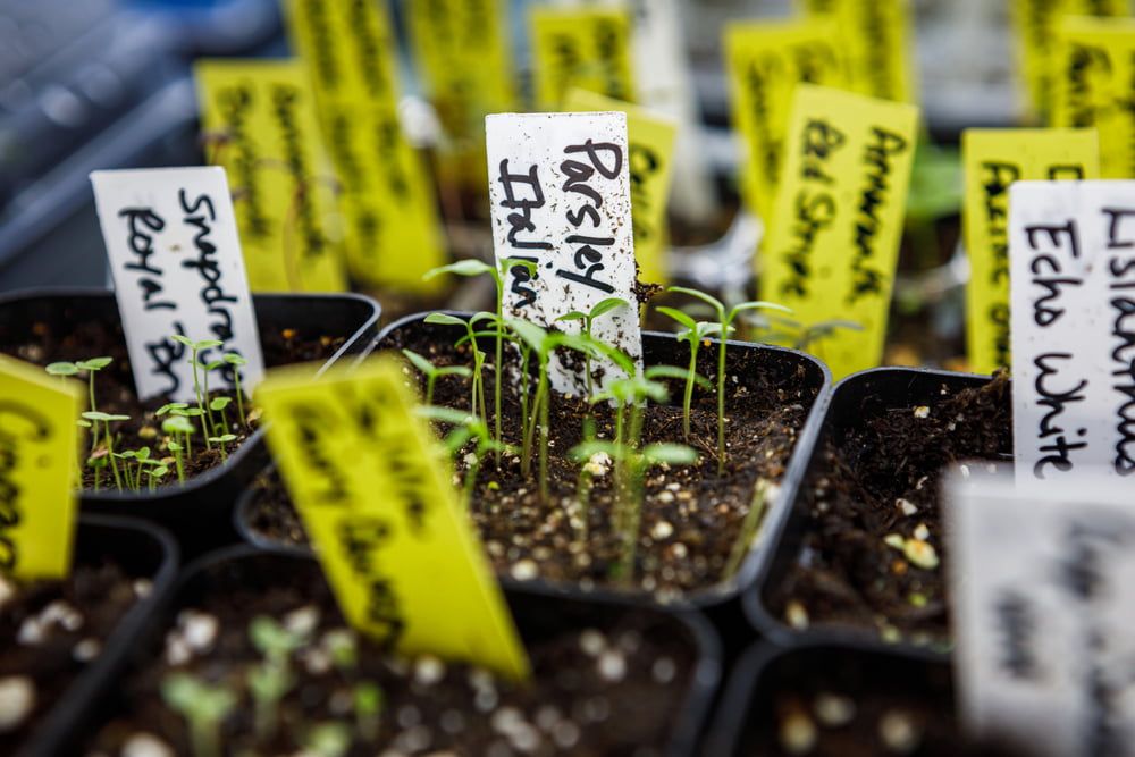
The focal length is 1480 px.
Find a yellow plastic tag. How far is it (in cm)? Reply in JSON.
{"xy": [387, 515], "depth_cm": 16.6}
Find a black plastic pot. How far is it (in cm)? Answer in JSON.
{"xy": [776, 512], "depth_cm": 18.1}
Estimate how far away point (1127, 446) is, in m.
0.191
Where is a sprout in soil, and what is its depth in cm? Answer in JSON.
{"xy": [499, 312], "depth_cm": 20.6}
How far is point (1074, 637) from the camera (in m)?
0.155
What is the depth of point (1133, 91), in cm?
24.4
